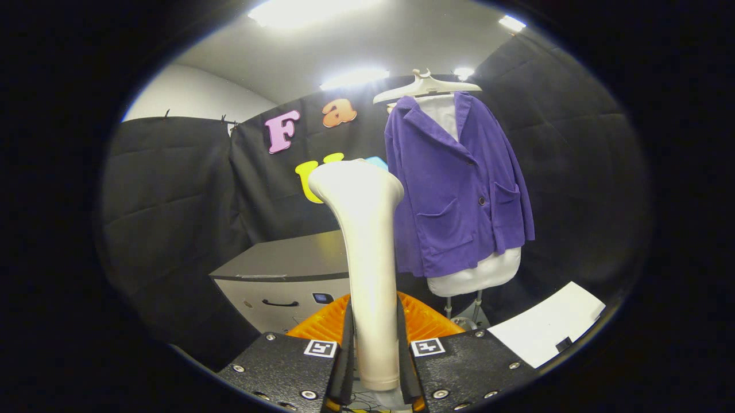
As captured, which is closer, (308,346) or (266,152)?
(308,346)

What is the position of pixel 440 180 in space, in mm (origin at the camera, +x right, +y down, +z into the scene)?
(184, -106, 486)

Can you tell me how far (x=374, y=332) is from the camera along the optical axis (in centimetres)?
9.1

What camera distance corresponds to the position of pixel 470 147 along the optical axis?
454 mm

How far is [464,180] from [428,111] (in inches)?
10.32

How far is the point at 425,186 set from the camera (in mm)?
492

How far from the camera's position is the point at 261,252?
573 mm

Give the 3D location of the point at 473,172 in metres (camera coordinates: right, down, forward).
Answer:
(0.279, -0.132, 0.457)

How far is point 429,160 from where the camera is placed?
0.482 m

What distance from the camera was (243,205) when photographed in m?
1.042

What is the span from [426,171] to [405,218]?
16.5 centimetres

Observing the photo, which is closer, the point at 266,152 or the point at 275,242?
the point at 275,242

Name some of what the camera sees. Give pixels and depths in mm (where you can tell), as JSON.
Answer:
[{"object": "garment steamer", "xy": [362, 229]}, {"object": "white hanger", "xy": [426, 87]}, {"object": "thin metal stand", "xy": [478, 303]}, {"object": "purple corduroy jacket", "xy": [454, 190], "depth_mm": 484}, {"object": "white sheet", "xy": [545, 324]}, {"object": "white dress form", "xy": [476, 275], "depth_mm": 473}]

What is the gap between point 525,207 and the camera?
0.431 m

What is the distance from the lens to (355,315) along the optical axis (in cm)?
10.2

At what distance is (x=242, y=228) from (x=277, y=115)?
0.917 meters

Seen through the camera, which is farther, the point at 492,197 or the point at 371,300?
the point at 492,197
